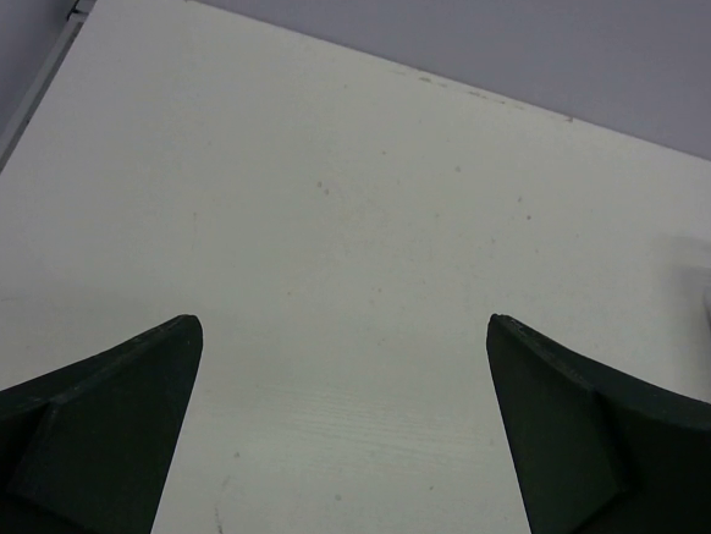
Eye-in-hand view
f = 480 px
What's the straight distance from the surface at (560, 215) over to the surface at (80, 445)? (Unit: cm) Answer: 60.9
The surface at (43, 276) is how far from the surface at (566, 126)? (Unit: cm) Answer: 66.8
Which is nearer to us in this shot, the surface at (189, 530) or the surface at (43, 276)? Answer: surface at (189, 530)
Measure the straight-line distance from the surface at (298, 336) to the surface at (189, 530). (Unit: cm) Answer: 17.7
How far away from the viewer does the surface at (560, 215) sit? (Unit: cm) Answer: 60.1
